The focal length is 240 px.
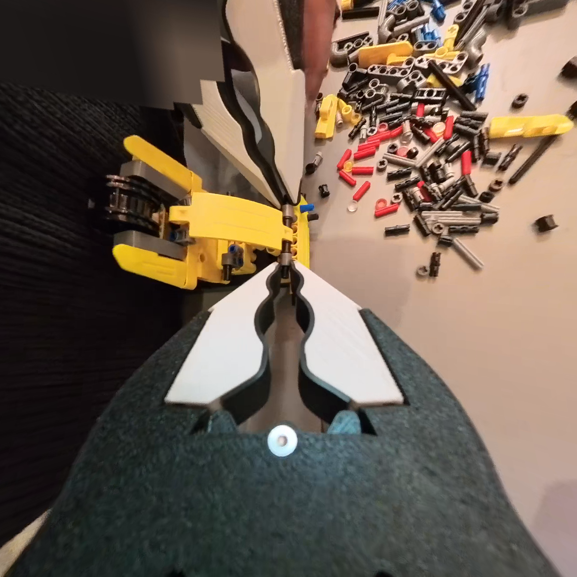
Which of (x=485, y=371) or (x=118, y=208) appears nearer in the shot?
(x=118, y=208)

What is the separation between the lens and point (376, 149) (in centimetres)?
18.7

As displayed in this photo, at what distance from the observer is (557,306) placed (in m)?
0.138

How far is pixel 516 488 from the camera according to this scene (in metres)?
0.134

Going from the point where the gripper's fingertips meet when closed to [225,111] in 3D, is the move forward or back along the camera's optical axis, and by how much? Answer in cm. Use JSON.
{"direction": "back", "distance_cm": 2.1}

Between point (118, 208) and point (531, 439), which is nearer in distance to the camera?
point (118, 208)

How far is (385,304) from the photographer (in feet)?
0.559

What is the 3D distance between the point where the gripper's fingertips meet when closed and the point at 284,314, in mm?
56

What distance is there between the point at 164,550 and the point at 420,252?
182 millimetres

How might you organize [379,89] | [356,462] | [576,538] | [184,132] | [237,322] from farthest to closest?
[184,132] > [379,89] > [576,538] > [237,322] > [356,462]

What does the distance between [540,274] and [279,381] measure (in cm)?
18.1

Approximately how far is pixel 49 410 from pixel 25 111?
13.4 centimetres

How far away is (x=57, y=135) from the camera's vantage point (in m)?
0.111

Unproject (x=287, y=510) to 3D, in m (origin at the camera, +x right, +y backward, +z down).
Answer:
(0.000, -0.043, 0.039)

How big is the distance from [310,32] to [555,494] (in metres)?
0.276

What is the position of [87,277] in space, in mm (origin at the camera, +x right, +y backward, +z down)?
(-106, -127, -6)

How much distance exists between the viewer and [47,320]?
113 mm

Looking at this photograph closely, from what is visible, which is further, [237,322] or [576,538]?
[576,538]

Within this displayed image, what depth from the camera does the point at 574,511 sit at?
0.411ft

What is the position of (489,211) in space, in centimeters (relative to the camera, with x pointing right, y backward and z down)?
(12.6, -15.2, -4.9)

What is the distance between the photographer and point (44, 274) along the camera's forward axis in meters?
0.109

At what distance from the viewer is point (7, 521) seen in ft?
0.347

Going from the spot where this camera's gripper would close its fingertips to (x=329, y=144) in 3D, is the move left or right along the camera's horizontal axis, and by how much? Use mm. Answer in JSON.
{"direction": "right", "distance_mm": 34}

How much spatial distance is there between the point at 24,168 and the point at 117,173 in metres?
0.042

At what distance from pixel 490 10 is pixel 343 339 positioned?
24.8 centimetres

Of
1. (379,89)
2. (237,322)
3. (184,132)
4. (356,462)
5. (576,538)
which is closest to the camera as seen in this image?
(356,462)

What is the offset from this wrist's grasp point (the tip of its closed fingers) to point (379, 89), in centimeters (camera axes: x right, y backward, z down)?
(7.0, -3.4, -13.9)
